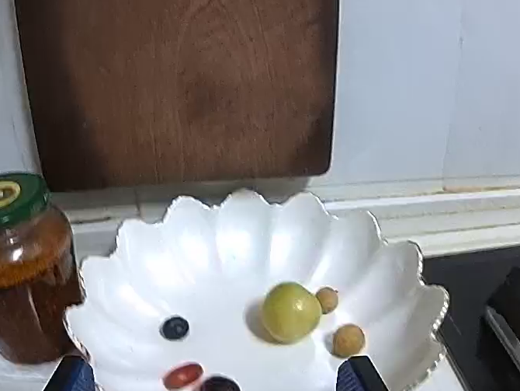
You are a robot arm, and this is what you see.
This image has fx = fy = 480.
farthest of the white bowl and the yellow-green ball at (291, 311) = The white bowl
the yellow-green ball at (291, 311) grasp width = 1.8 in
